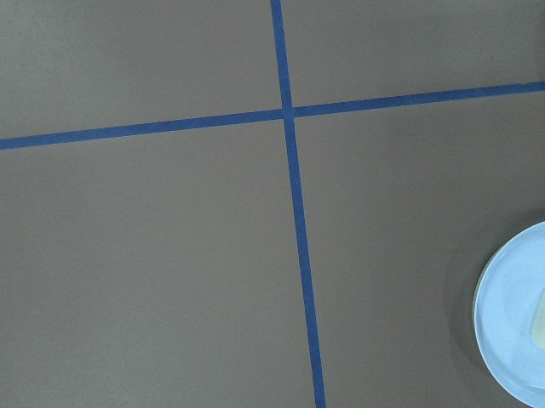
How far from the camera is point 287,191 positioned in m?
0.386

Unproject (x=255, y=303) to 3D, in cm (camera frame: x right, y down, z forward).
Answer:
(-1.7, 9.6, 38.6)

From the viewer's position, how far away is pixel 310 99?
0.386 metres

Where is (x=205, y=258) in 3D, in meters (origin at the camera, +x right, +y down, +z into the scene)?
(-0.065, 0.052, 0.385)

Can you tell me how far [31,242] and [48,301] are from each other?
0.060 m

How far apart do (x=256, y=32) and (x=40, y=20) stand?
0.688 feet

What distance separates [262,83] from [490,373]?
364 mm

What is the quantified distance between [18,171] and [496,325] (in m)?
0.488

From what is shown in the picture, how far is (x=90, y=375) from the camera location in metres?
0.384

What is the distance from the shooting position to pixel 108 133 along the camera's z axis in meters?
0.382

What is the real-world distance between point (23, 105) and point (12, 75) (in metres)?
0.032

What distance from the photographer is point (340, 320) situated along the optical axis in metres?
0.388

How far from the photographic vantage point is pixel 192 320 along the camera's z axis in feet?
1.263

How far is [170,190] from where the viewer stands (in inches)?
15.11

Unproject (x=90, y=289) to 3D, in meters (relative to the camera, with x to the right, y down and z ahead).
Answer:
(-0.176, 0.081, 0.383)

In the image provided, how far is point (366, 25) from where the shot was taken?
1.266 ft

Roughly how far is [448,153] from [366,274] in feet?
0.470

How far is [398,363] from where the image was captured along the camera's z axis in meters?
0.389
